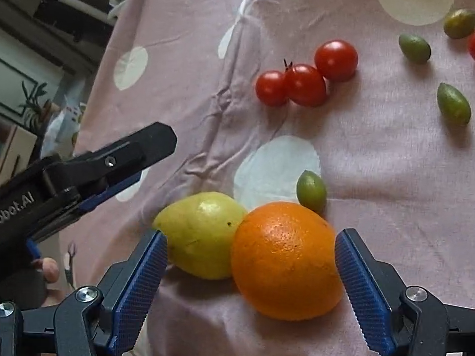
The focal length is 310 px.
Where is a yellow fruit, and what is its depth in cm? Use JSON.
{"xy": [198, 225], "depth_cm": 15.6}
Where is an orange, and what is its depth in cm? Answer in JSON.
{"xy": [284, 247], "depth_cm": 12.5}
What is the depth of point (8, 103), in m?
1.66
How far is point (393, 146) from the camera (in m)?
0.17
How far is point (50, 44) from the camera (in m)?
1.55
